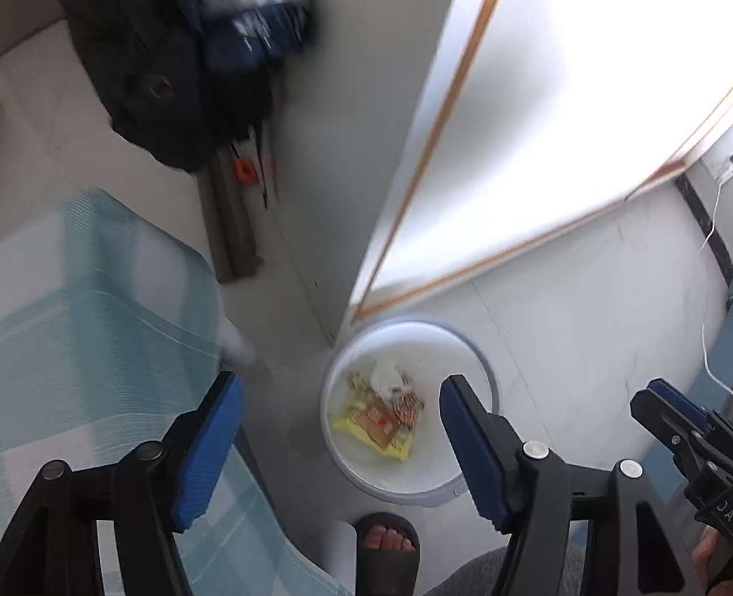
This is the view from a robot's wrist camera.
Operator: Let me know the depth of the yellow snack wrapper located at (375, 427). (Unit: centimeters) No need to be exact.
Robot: 49 centimeters
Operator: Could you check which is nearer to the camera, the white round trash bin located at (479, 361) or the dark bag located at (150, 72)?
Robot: the dark bag
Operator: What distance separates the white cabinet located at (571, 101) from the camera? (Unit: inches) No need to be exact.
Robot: 8 inches
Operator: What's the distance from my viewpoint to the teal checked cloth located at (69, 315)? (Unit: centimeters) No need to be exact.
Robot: 13 centimeters
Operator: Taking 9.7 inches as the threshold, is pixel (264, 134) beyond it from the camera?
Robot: yes
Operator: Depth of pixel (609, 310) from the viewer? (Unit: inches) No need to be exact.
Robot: 28 inches
